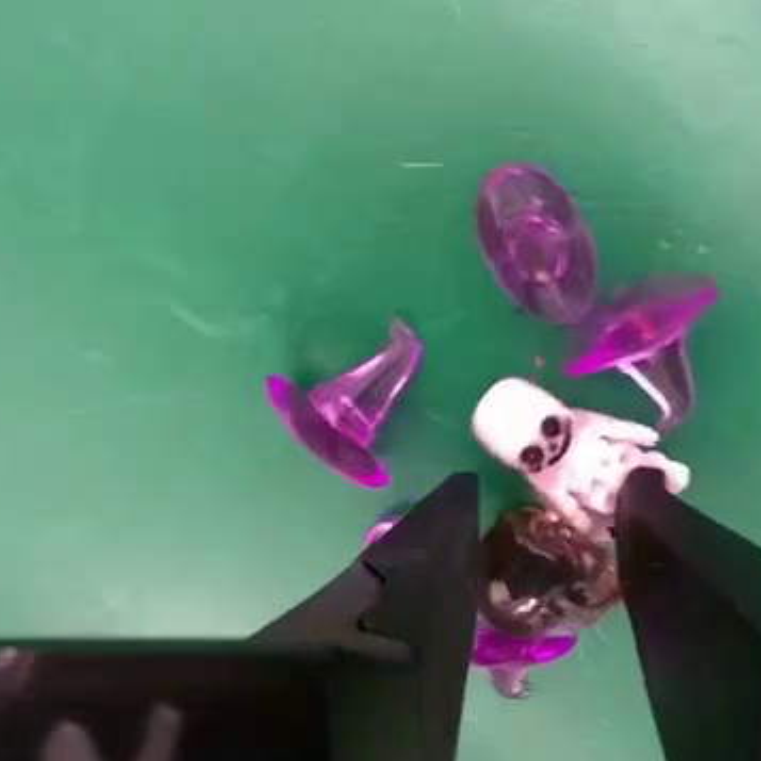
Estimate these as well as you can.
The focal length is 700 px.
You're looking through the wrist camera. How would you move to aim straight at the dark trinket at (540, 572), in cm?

The lateral and vertical move bringing the gripper in line with the dark trinket at (540, 572) is 0.3 centimetres left and 0.5 centimetres down.

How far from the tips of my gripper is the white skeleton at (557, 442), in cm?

Right now, the white skeleton at (557, 442) is 1.5 centimetres from the gripper tips.

